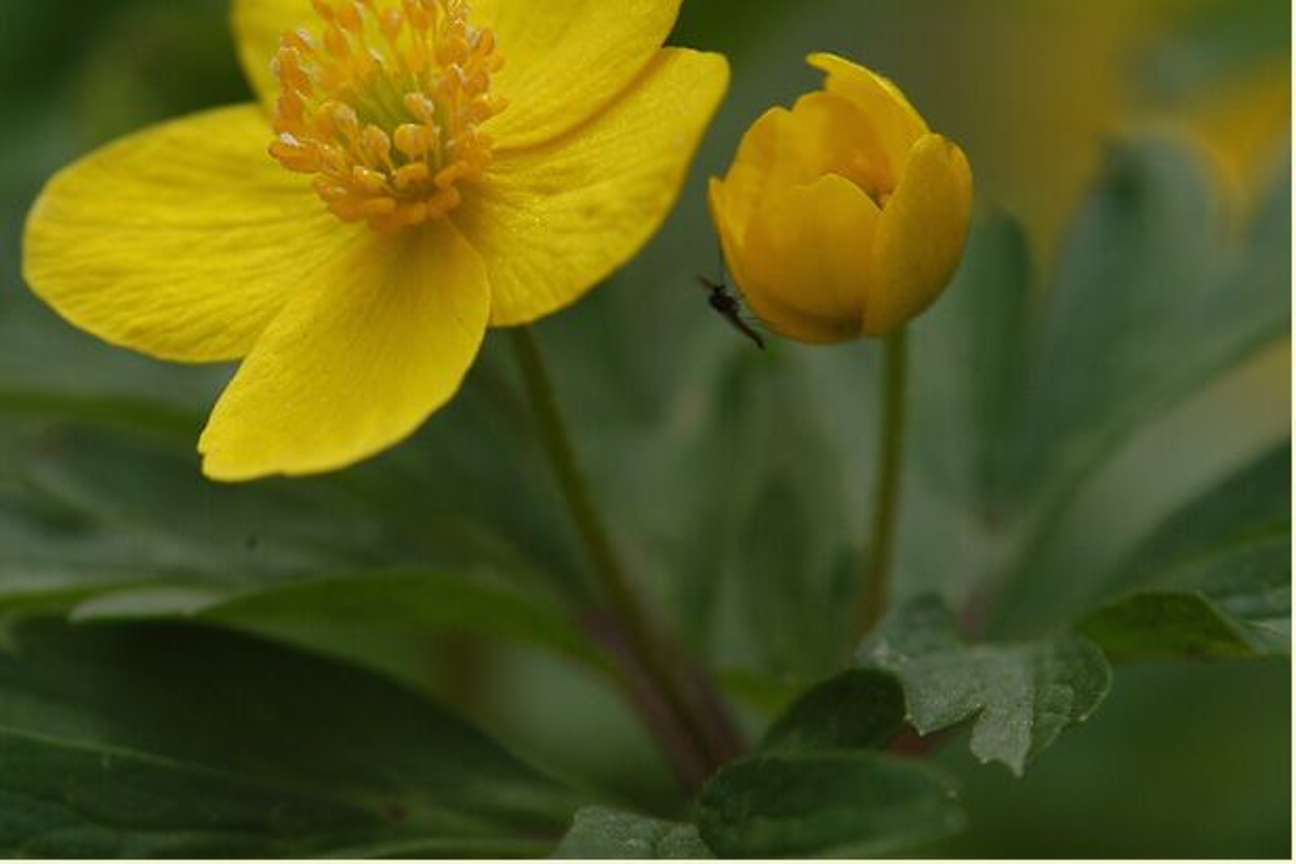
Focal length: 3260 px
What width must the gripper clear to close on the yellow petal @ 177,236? 0.7 centimeters
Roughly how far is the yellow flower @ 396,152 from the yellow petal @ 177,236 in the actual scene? 0.7 centimeters
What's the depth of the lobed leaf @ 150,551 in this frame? 10.1 centimeters
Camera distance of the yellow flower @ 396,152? 9.9 centimeters
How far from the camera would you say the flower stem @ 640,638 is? 9.8 centimeters
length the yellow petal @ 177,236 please 1.1 centimeters
